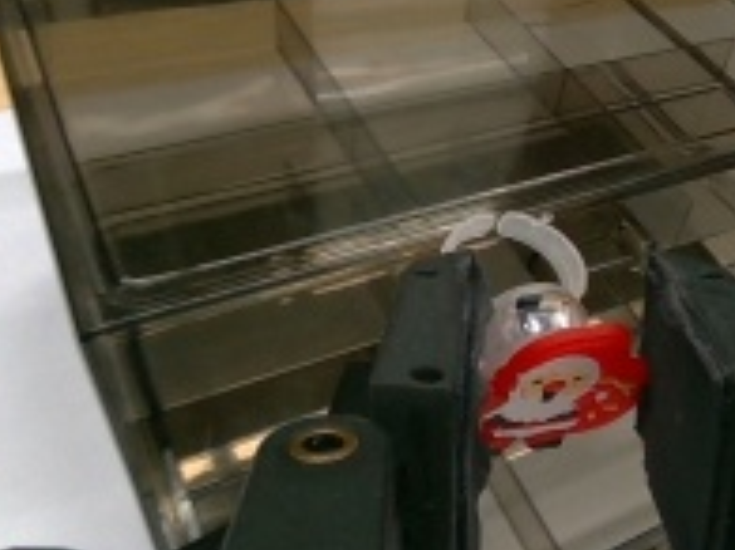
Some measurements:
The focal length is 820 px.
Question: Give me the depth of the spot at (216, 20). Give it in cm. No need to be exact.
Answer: I'd say 25 centimetres.

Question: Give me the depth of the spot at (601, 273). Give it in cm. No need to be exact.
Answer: I'd say 21 centimetres.

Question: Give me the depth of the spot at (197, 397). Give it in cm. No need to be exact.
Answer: I'd say 19 centimetres.

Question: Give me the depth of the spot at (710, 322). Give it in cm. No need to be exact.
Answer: I'd say 9 centimetres.

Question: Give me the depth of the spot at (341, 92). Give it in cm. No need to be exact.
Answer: I'd say 26 centimetres.

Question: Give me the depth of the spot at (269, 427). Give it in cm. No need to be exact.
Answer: I'd say 20 centimetres.

